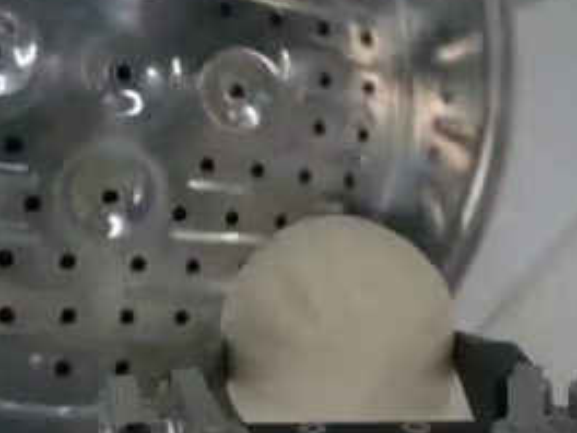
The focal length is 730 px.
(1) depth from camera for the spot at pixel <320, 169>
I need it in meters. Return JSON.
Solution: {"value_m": 0.337}
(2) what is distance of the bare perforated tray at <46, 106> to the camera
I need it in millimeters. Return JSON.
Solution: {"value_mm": 287}
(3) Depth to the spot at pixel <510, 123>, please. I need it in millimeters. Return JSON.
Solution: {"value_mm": 304}
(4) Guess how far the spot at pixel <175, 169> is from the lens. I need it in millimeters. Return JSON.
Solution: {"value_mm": 312}
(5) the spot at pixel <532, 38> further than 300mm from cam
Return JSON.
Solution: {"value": true}
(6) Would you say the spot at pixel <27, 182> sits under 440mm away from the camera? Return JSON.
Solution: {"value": true}
